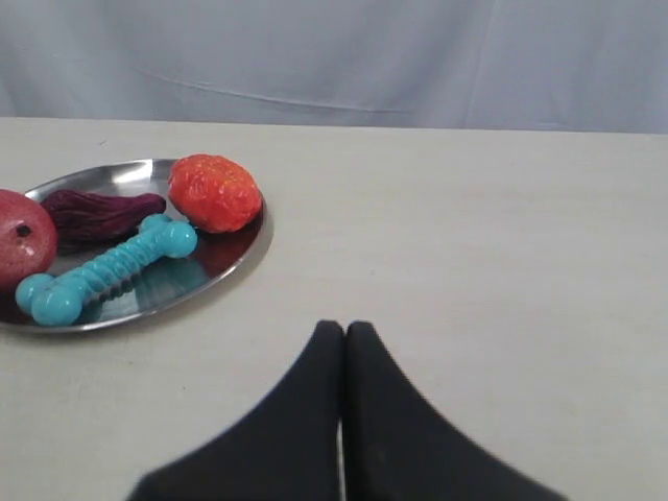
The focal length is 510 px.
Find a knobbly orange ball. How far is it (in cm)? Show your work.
Position in the image: (213, 192)
Edges: (181, 159), (246, 224)
Span in the image = √((246 − 181)² + (224 − 159)²) = 92 px
Real span ≈ 8.4 cm
Distance from the camera = focal length × real span / span in the image = 510 × 8.4 / 92 = 46.6 cm
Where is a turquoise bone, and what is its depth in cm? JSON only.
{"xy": [106, 268], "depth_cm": 40.7}
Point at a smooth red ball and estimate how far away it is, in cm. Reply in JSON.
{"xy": [22, 238], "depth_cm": 40.0}
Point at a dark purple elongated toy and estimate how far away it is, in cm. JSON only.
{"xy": [99, 209], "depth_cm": 46.1}
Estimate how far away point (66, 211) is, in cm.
45.8
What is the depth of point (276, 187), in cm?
56.9
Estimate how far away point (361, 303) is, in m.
0.40
